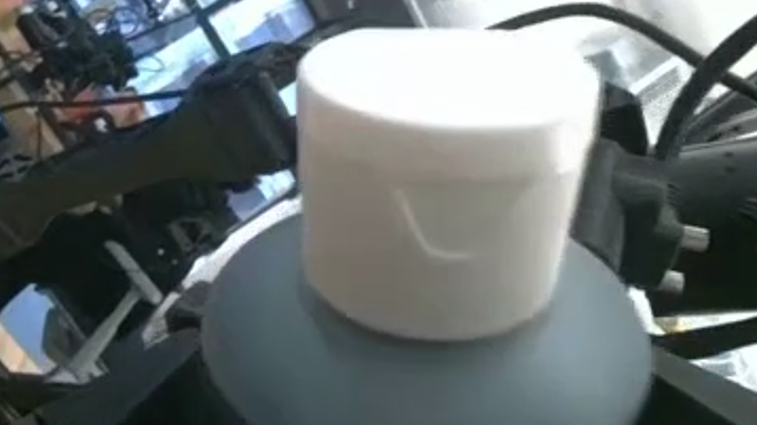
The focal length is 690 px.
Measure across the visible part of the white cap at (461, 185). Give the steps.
True size ~ 2.9 cm
Edges: (303, 185), (578, 185)
Size in pixels = 578 - 303 = 275 px
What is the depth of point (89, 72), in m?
1.958
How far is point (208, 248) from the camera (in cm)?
189.5
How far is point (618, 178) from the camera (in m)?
0.163
